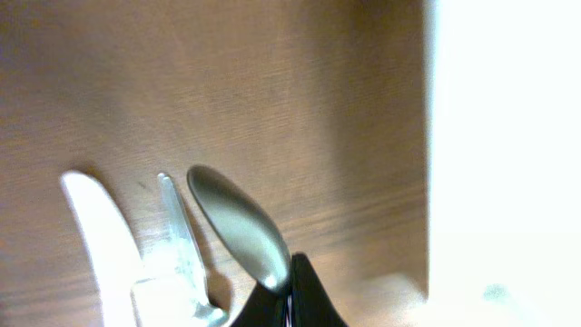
Report the depth value at the point at 559,249. Reply in plain English. Approximately 8.1 inches.
Is the point at 293,49 set back farther from the camera than the point at 471,269? Nope
Depth reading at the point at 394,213? Reply in plain English. Close to 7.1 inches.
Next, the distance between the point at 394,213 and the point at 300,14. Reply in plain English. Straight line: 4.8 inches.
how far away is the point at 380,48 from the camera in this shot
Reply in plain English. 5.3 inches or so.
